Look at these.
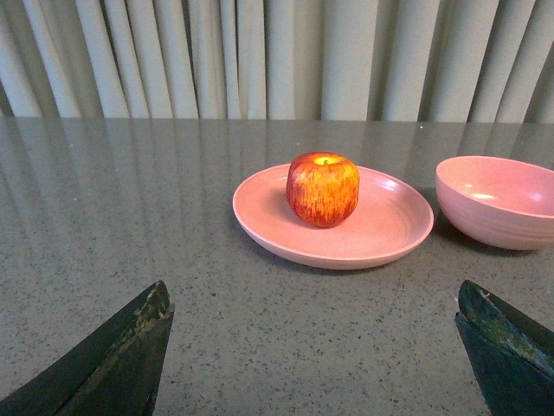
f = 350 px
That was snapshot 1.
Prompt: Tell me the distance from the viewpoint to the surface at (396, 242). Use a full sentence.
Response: The distance between the camera and the surface at (396, 242) comes out to 315mm.

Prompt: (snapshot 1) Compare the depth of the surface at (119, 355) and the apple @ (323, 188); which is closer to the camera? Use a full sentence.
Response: Between the surface at (119, 355) and the apple @ (323, 188), the one more in the foreground is the surface at (119, 355).

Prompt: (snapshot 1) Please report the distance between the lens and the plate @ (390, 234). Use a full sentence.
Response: Looking through the camera, the plate @ (390, 234) is about 329mm away.

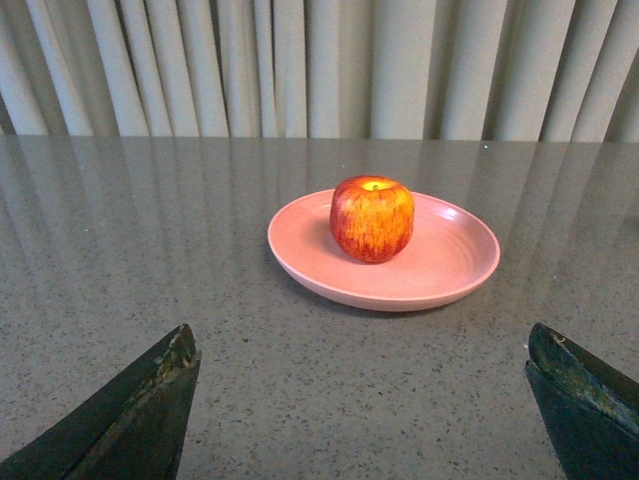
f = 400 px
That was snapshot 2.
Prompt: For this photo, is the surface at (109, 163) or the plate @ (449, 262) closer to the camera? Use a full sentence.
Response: Of the surface at (109, 163) and the plate @ (449, 262), the shallower in depth is the plate @ (449, 262).

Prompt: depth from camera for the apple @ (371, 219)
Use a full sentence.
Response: From where the picture was taken, the apple @ (371, 219) is about 305mm away.

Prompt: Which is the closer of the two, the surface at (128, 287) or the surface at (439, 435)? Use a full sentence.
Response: Depth-wise, of the surface at (128, 287) and the surface at (439, 435), the nearer is the surface at (439, 435).

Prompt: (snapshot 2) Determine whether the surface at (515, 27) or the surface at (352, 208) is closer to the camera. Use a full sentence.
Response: Looking at the surface at (515, 27) and the surface at (352, 208), what sits nearer the lens is the surface at (352, 208).

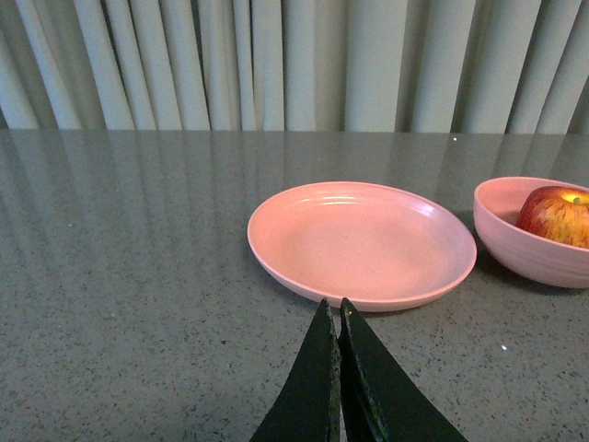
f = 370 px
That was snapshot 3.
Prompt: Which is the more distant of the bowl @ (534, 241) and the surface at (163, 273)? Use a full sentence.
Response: When the bowl @ (534, 241) and the surface at (163, 273) are compared by camera distance, the farther is the surface at (163, 273).

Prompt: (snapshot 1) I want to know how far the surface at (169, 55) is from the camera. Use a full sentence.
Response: The depth at the surface at (169, 55) is 648mm.

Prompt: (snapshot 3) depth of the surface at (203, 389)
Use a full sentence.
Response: The depth at the surface at (203, 389) is 212mm.

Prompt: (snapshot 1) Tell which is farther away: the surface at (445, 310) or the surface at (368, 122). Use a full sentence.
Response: Between the surface at (368, 122) and the surface at (445, 310), the one that lies farther from the camera is the surface at (368, 122).

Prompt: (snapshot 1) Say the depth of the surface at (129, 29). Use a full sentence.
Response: The estimated depth of the surface at (129, 29) from the camera is 629mm.

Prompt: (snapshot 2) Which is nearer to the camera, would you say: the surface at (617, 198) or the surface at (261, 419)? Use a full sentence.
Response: In the depth comparison of the surface at (617, 198) and the surface at (261, 419), the closer one is the surface at (261, 419).

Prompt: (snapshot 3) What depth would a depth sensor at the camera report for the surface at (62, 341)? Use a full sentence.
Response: The image puts the surface at (62, 341) at a depth of 244mm.

